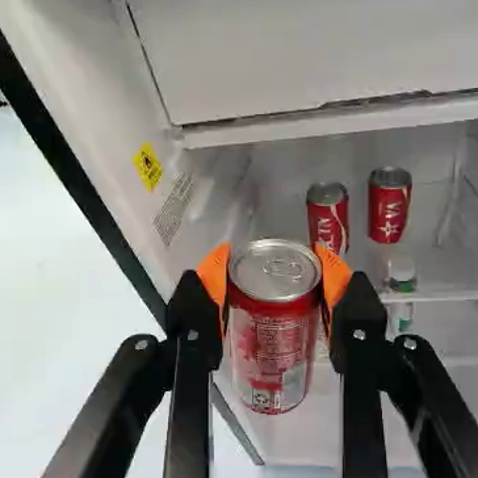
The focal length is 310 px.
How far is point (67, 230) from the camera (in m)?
1.252
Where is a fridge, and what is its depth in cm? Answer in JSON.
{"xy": [209, 54], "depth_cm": 22.5}
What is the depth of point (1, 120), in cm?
279.6
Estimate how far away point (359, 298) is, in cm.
14.0
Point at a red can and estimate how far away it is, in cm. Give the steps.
Position in the image: (390, 183)
Edges: (390, 167), (390, 242)
Span in pixels = 242 − 167 = 75 px
True span ≈ 10.8 cm
Distance = focal length × true span / span in pixels = 310 × 10.8 / 75 = 44.6 cm
